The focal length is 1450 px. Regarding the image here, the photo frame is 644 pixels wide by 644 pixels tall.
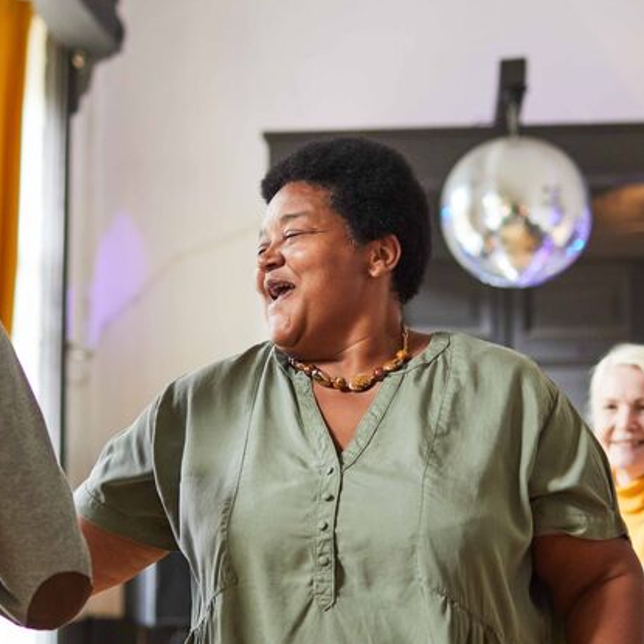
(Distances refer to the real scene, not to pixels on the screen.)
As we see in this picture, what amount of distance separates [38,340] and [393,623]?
14.0 feet

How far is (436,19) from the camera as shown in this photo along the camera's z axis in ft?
21.1

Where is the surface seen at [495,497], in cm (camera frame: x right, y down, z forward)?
(20, 20, 164)

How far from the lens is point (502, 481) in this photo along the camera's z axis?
65.0 inches

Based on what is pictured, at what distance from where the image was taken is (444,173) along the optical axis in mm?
5920

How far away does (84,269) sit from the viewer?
6338 millimetres

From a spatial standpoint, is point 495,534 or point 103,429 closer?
point 495,534

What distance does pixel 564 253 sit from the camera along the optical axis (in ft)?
16.7

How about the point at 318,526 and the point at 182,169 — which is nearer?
the point at 318,526

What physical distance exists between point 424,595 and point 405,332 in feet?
1.32

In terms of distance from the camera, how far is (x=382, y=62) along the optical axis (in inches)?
253

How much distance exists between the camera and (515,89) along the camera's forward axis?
5.47 metres

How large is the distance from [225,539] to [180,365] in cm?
472

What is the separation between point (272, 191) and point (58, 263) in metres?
3.86

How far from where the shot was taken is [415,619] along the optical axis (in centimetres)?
157

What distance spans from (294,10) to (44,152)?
4.77 feet

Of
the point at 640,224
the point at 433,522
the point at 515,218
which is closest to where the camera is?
the point at 433,522

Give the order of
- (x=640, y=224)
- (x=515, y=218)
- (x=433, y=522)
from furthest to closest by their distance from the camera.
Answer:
(x=640, y=224) > (x=515, y=218) > (x=433, y=522)

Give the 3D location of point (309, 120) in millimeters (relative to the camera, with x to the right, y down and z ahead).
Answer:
(-55, -889, 6416)

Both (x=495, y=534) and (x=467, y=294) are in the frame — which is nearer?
(x=495, y=534)

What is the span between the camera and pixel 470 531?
5.24ft

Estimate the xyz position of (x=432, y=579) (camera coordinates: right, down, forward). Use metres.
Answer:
(0.12, 0.28, 1.57)

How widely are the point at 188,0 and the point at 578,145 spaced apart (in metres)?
1.94
